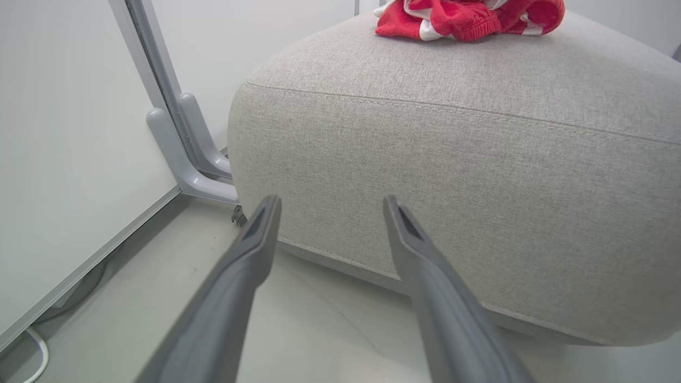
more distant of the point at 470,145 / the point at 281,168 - The point at 281,168.
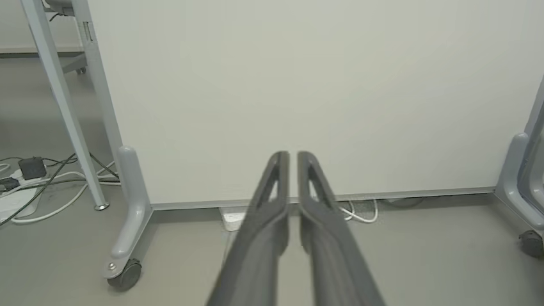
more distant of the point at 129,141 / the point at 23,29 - The point at 23,29.
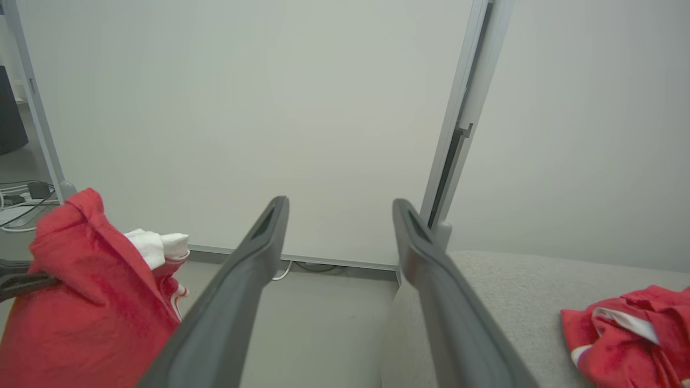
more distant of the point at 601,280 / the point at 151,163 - The point at 151,163.
